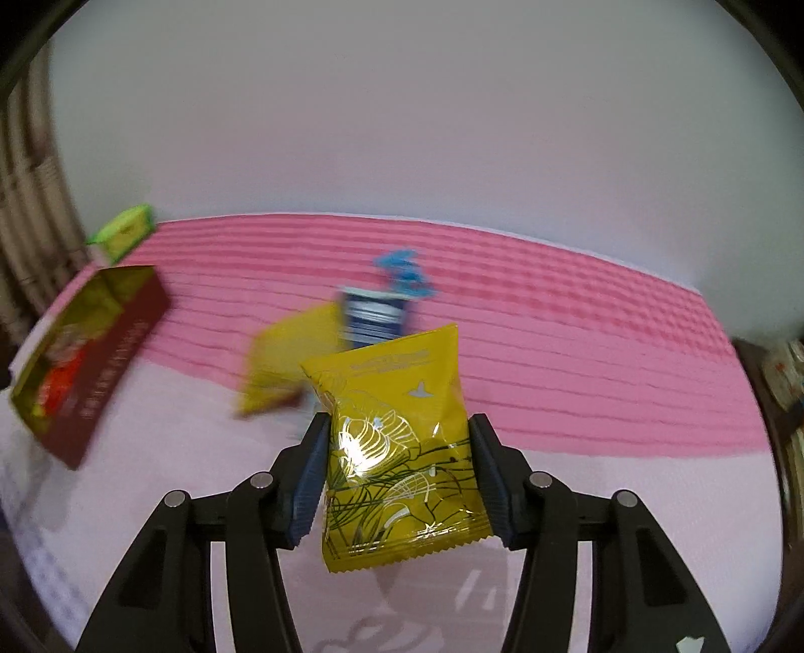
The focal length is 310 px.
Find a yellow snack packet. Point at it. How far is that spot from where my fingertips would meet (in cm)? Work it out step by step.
Where the fingertips would meet: at (402, 424), depth ≈ 12.9 cm
Yellow snack packet: at (399, 446), depth ≈ 10.1 cm
Forward = object depth - fingertip depth = 10.1 - 12.9 = -2.8 cm
Right of the fingertips ≈ -0.2 cm
Down from the fingertips ≈ 0.0 cm
Distance = √(forward² + right² + down²) = √((-2.8)² + (-0.2)² + 0.0²) = 2.8 cm
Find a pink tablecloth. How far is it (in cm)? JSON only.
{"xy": [577, 351], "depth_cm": 24.9}
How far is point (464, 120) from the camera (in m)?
0.302
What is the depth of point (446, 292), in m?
0.299
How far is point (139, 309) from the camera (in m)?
0.234
